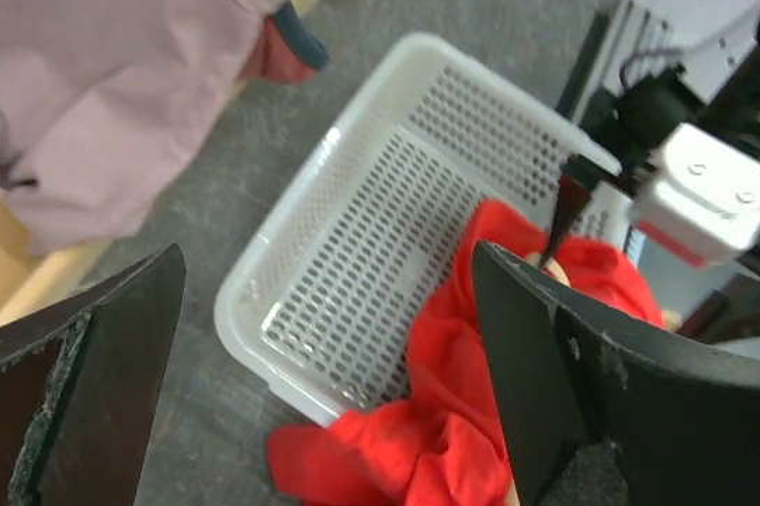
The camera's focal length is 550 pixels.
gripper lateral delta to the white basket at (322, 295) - 0.3 inches to the left
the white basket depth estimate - 19.2 inches
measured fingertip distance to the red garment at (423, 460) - 10.1 inches
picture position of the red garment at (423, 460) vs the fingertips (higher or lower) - lower
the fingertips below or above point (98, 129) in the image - below
